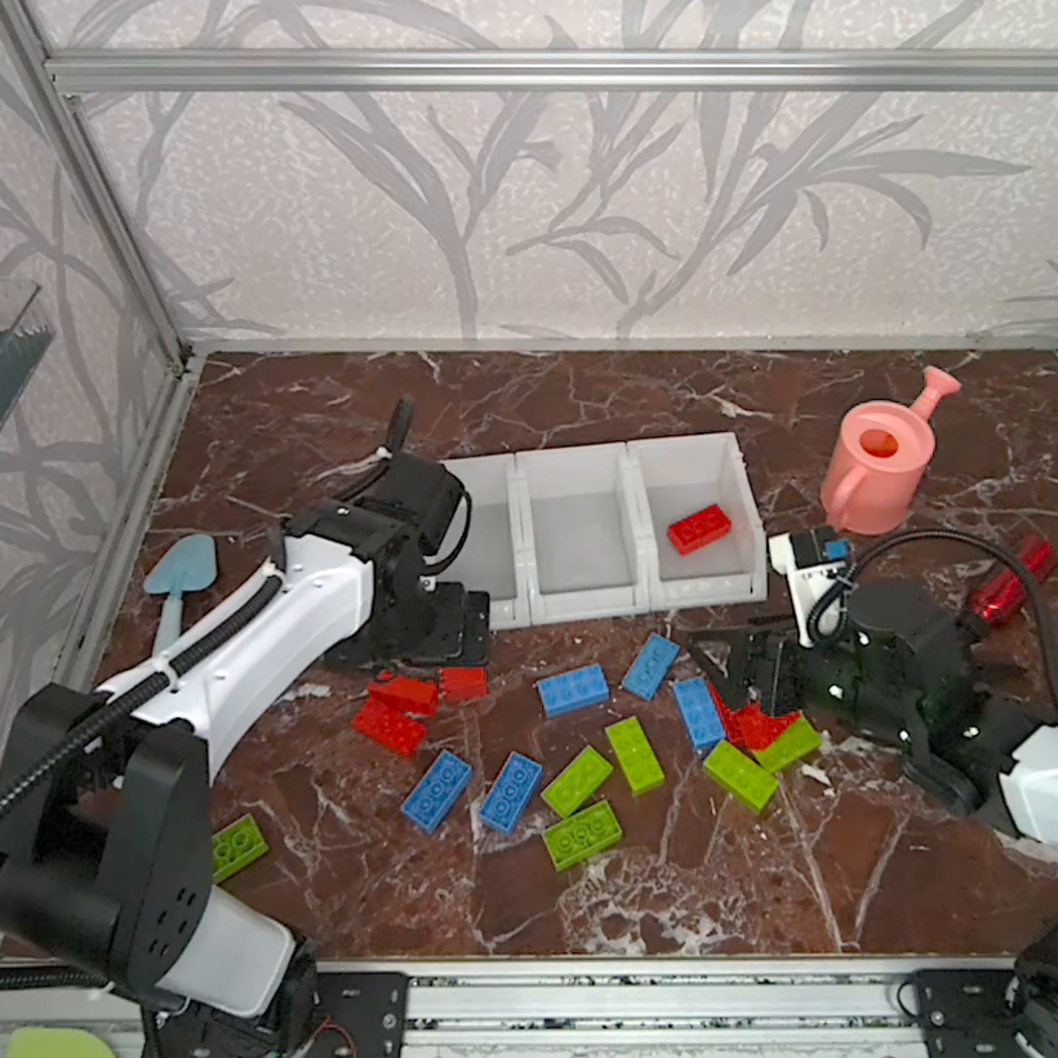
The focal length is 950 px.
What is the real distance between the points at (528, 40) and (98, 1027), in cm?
95.8
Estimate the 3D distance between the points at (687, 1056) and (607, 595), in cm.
39.2
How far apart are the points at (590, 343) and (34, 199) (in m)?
0.648
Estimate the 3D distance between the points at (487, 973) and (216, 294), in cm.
84.8
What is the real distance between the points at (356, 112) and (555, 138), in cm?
21.5
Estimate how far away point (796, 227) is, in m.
1.143
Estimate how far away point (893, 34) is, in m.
0.958
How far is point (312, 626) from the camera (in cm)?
56.9
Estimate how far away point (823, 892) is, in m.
0.817
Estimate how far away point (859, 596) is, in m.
0.680
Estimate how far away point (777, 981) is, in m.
0.781
